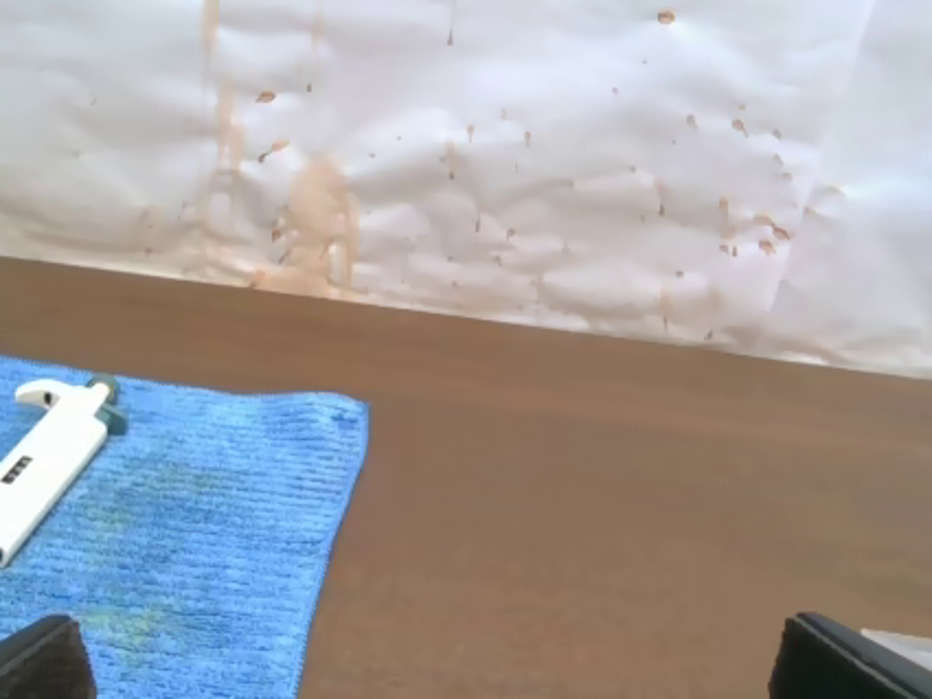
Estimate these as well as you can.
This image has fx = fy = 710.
To center the gripper on the blue cloth located at <178, 548>, go left or right? Answer in a sentence. Measured against the claw, the blue cloth located at <178, 548> lies left.
How much does the wrist need to advance for the fingertips to be even with the blue cloth located at <178, 548> (mm)? No need to be exact. Answer in a sentence. Along the gripper's pointing direction, the blue cloth located at <178, 548> lies ahead of the fingertips by 195 mm.
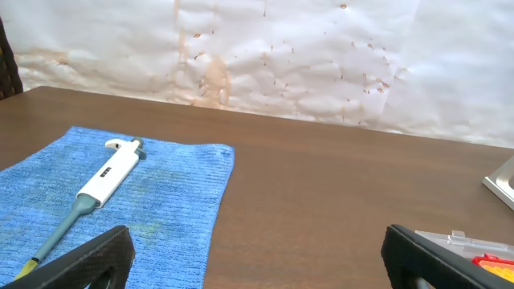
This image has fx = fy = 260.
To center the gripper on the blue cloth located at <165, 201>, go left or right? Answer in a sentence. Measured against the claw, the blue cloth located at <165, 201> lies left.
How much does the wrist need to advance for the fingertips to be even with the blue cloth located at <165, 201> (mm)? No need to be exact. Answer in a sentence. Along the gripper's pointing direction, the blue cloth located at <165, 201> lies ahead of the fingertips by 195 mm.
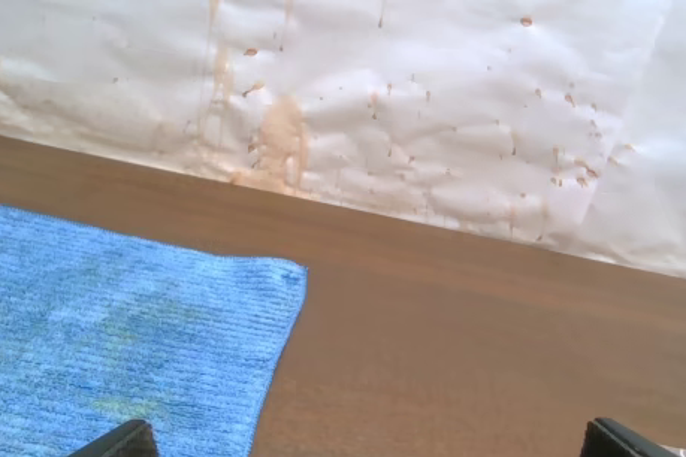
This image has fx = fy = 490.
To center the gripper on the blue cloth located at <73, 327>, go left or right? Answer in a sentence. Measured against the claw, the blue cloth located at <73, 327> lies left.
How much does the wrist need to advance for the fingertips to be even with the blue cloth located at <73, 327> (mm)? No need to be exact. Answer in a sentence. Along the gripper's pointing direction, the blue cloth located at <73, 327> lies ahead of the fingertips by 206 mm.
